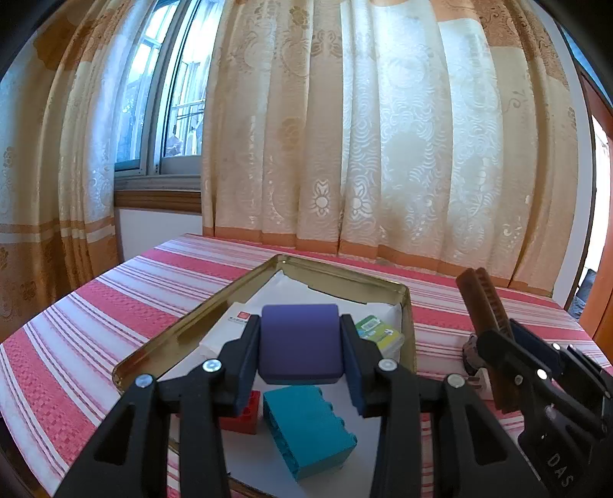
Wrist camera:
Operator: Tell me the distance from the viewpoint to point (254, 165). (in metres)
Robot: ~0.466 m.
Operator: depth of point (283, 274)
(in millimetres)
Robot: ~355 mm.
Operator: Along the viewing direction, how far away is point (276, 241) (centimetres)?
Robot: ~53.9 cm.
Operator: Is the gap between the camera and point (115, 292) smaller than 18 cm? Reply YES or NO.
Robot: NO.
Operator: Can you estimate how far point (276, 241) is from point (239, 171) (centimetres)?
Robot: ~18.4 cm.
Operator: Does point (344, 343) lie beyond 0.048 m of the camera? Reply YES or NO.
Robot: YES.
